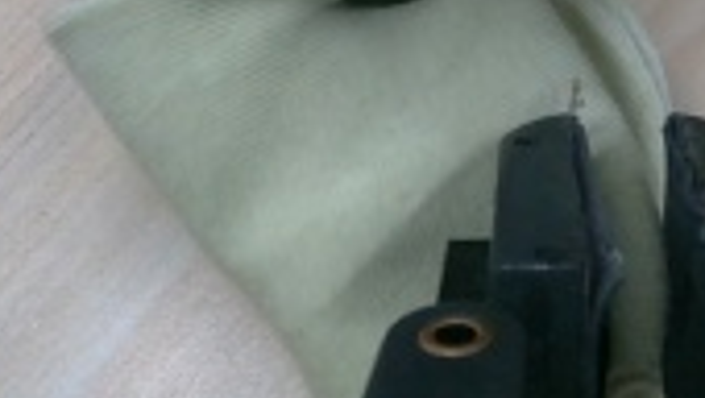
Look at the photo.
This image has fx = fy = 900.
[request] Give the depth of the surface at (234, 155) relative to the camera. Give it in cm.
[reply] The surface at (234, 155) sits about 10 cm away.
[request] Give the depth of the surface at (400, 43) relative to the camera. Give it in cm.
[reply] The surface at (400, 43) sits about 10 cm away.
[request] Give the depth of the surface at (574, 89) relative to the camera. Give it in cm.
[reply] The surface at (574, 89) sits about 10 cm away.
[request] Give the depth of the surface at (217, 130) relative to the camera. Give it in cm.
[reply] The surface at (217, 130) sits about 10 cm away.
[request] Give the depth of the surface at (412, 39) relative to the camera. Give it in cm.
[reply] The surface at (412, 39) sits about 10 cm away.
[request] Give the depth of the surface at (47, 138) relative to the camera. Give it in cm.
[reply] The surface at (47, 138) sits about 15 cm away.
